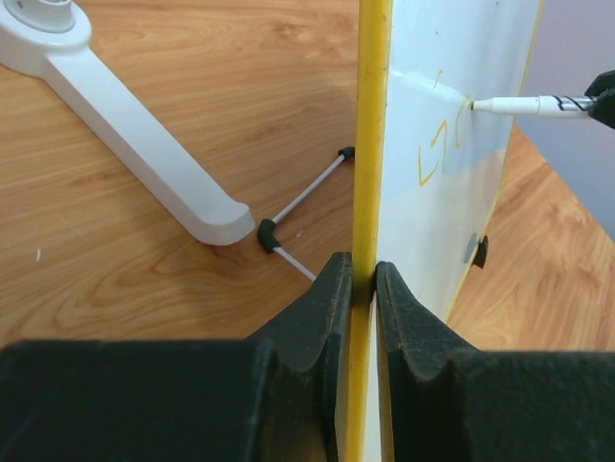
Suppose a sheet of paper hides the photo's left half. Would most of the whiteboard at (456,21) be hidden? Answer in JSON. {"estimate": "no"}
Does hugging the left side of the frame give less or more clearance from the white marker at (566,107) than hugging the right side? Answer in JSON. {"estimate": "more"}
